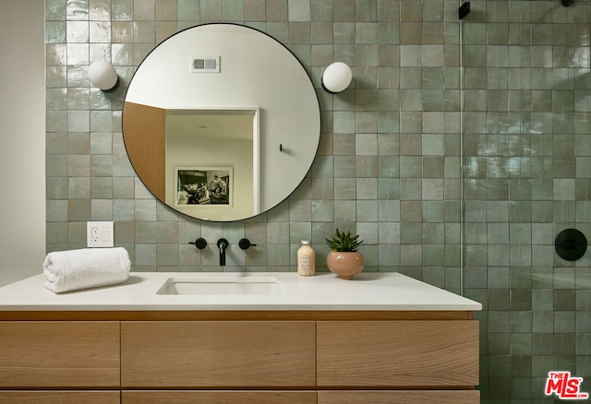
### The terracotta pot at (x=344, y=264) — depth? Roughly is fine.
88in.

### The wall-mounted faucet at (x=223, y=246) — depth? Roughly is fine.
93in.

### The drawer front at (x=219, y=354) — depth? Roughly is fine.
73in.

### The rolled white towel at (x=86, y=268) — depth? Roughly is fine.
80in.

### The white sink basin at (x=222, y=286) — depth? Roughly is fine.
93in.

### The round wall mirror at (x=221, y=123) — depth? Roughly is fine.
96in.

